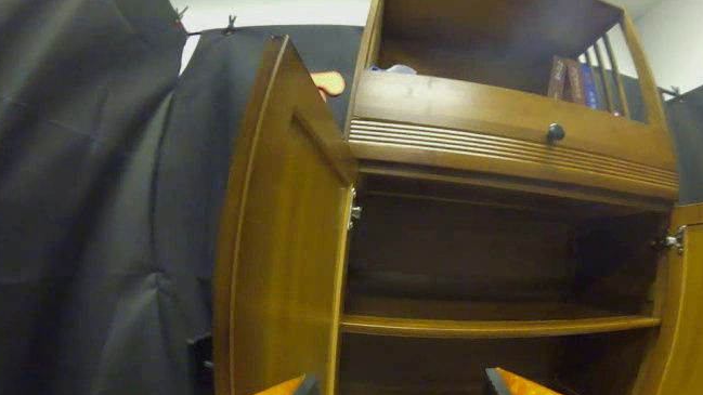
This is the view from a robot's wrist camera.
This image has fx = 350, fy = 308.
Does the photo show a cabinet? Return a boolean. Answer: True
